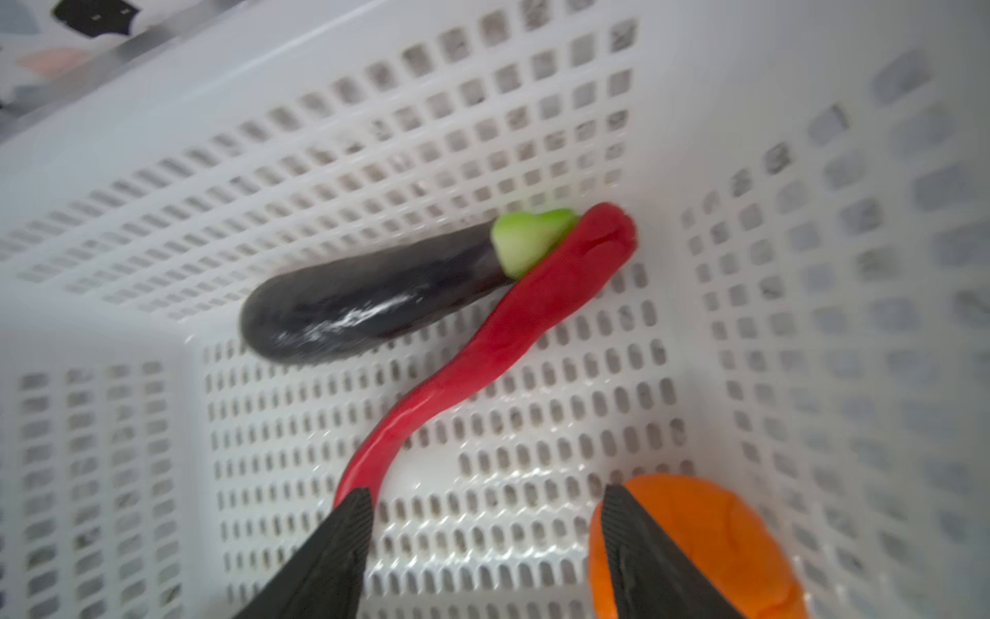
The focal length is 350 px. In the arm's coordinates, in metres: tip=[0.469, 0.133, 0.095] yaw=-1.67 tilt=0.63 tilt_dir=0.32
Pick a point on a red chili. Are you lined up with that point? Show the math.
Red chili: pixel (572, 274)
Spot straight below the gripper: (529, 435)
Error right in the image ~ 0.024 m
Error up in the image ~ 0.067 m
Image right, in the arm's axes = (cos(yaw), sin(yaw)) = (cos(-1.67), sin(-1.67)) = (-0.099, -0.995)
Image up, in the arm's axes = (-sin(yaw), cos(yaw)) = (0.995, -0.099)
Move = error right * image right + error up * image up = 0.024 * (-0.099, -0.995) + 0.067 * (0.995, -0.099) = (0.064, -0.031) m
New position = tip + move = (0.469, 0.133) + (0.064, -0.031) = (0.533, 0.102) m
Distance to move = sqrt(0.064**2 + (-0.031)**2) = 0.071 m
Lined up (within 0.02 m)? 0.071 >= 0.02, so no
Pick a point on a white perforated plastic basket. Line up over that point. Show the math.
White perforated plastic basket: pixel (163, 491)
Spot straight below the gripper: (529, 435)
Error right in the image ~ -0.205 m
Error up in the image ~ -0.037 m
Image right, in the arm's axes = (cos(yaw), sin(yaw)) = (cos(-1.67), sin(-1.67)) = (-0.099, -0.995)
Image up, in the arm's axes = (-sin(yaw), cos(yaw)) = (0.995, -0.099)
Move = error right * image right + error up * image up = -0.205 * (-0.099, -0.995) + (-0.037) * (0.995, -0.099) = (-0.017, 0.208) m
New position = tip + move = (0.469, 0.133) + (-0.017, 0.208) = (0.452, 0.341) m
Distance to move = sqrt((-0.017)**2 + 0.208**2) = 0.209 m
Lined up already (within 0.02 m)? 0.209 >= 0.02, so no
